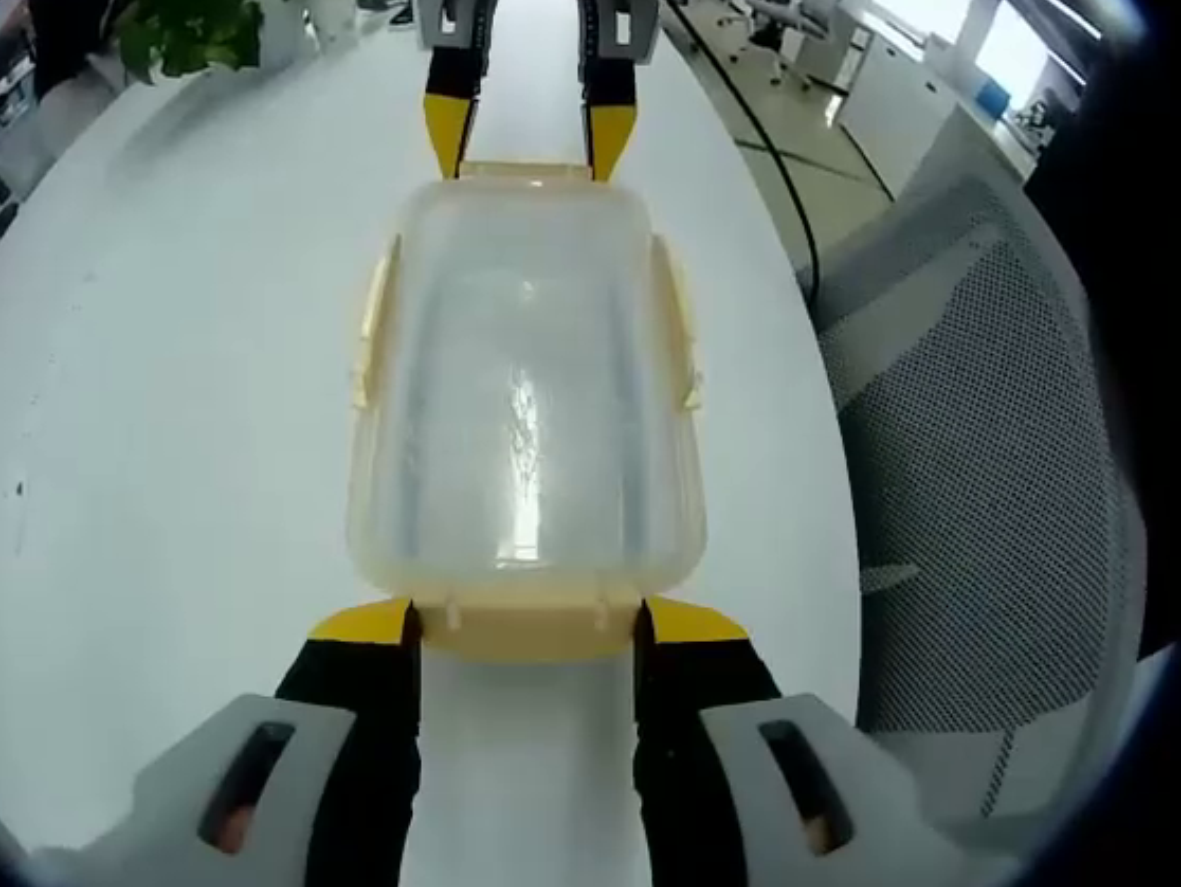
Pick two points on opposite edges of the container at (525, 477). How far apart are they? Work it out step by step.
Actual span ~ 15.2 cm
Opposite edges: (360, 411), (691, 411)
Apparent span = 691 - 360 = 331 px
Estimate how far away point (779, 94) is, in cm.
205.8
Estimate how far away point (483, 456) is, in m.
0.19
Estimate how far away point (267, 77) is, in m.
0.40
